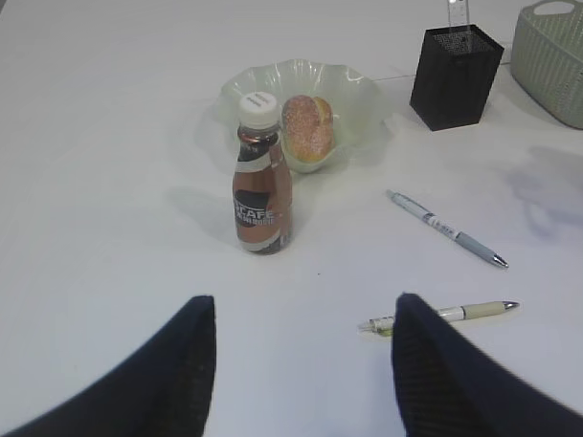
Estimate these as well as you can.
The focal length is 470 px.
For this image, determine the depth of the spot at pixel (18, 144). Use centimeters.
The camera is 60.8 centimeters from the spot at pixel (18, 144).

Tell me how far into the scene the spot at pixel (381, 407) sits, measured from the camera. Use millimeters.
I'd estimate 376 millimeters.

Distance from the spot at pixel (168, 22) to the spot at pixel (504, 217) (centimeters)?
Approximately 67.8 centimeters.

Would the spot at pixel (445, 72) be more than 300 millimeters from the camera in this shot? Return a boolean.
True

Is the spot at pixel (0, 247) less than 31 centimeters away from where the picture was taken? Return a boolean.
False

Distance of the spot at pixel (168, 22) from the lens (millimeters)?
862 millimeters or so.

